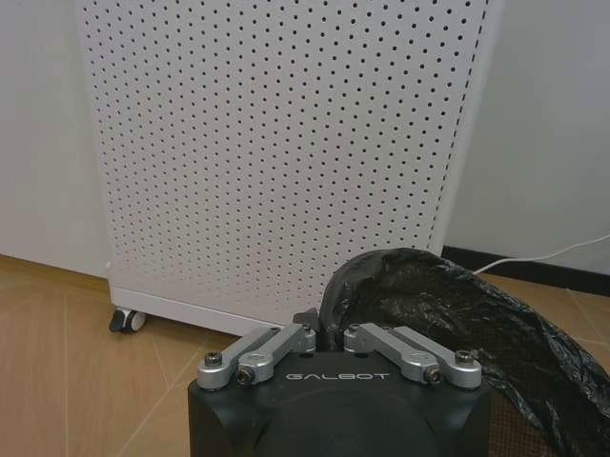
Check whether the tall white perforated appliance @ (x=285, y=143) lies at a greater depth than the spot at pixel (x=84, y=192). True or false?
false
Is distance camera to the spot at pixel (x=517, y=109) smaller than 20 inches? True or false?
false
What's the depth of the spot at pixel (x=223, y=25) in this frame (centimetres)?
44.7 centimetres
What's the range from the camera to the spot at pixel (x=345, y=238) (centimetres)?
51.8 centimetres
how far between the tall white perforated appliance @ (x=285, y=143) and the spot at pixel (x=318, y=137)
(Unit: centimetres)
4.5 centimetres
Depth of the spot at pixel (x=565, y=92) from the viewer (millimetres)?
830 millimetres
